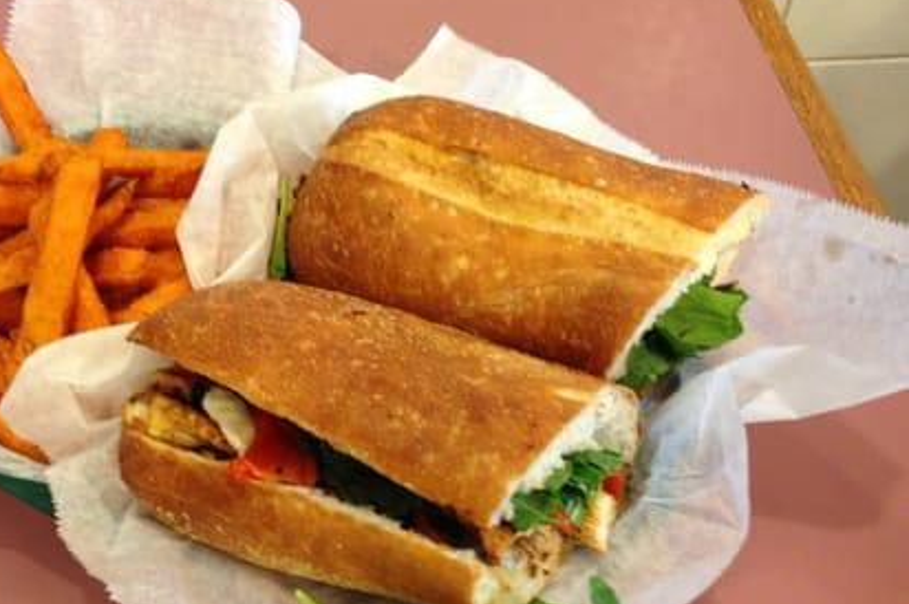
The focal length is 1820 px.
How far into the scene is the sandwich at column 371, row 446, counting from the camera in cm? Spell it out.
Fifty-two centimetres.
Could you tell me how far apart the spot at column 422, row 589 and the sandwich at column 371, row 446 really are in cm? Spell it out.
Four centimetres.
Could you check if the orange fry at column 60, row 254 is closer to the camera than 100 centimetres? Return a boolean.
True
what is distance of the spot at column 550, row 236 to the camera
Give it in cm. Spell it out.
Fifty-seven centimetres.
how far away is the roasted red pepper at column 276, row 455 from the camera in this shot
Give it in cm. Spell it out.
Fifty-four centimetres.
